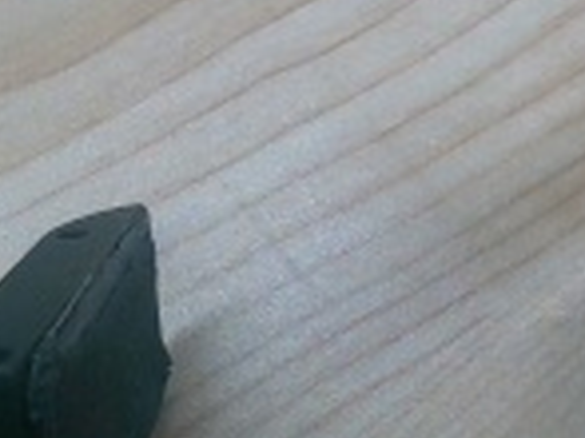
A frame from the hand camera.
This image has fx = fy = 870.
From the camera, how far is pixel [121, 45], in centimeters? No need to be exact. It's about 14 centimeters away.
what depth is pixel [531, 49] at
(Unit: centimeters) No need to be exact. Somewhere near 13 centimeters.
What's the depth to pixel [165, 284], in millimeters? That's 117 millimeters.
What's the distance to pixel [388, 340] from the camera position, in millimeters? 110 millimeters, roughly.
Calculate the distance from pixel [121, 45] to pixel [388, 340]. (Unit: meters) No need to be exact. Roughly 0.06 meters.
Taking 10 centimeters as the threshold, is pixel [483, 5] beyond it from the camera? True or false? True
